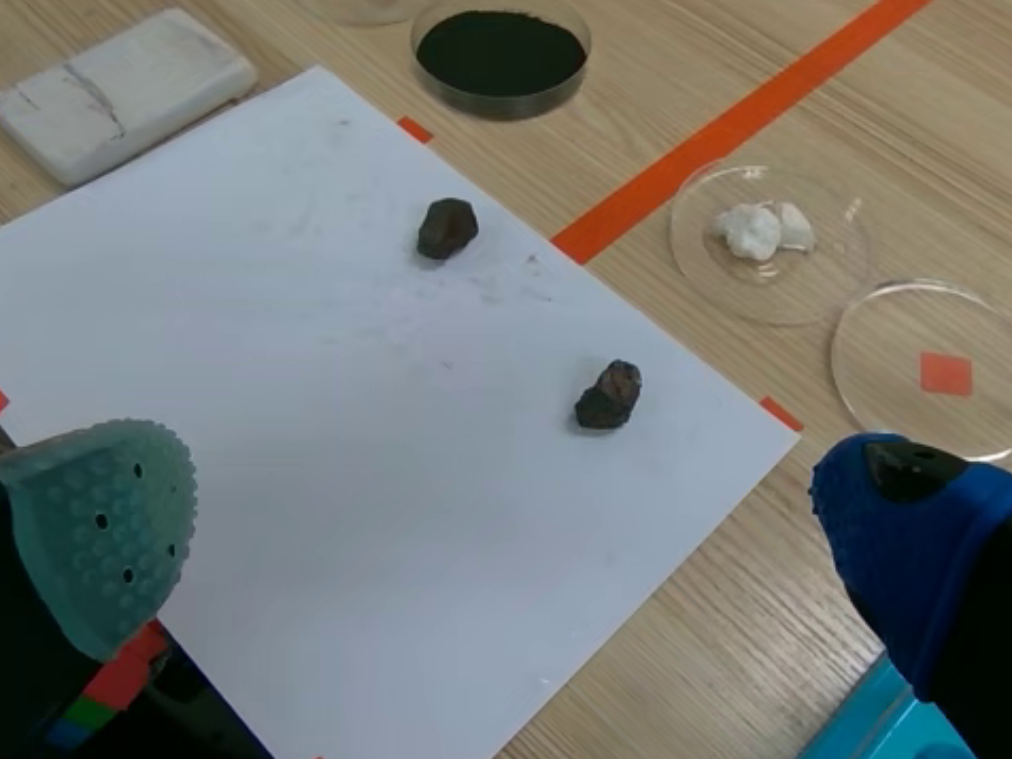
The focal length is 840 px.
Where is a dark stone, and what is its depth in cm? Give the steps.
Position in the image: (606, 405)
Opposite edges: (586, 428), (638, 371)
Size in pixels = √((638 - 586)² + (428 - 371)²) = 77 px
True size ≈ 2.9 cm
Distance = focal length · true size / size in pixels = 840 · 2.9 / 77 = 31.6 cm
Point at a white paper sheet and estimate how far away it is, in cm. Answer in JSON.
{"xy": [417, 547], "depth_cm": 29.7}
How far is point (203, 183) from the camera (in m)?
0.371
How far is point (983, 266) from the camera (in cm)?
37.6
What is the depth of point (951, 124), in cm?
42.0
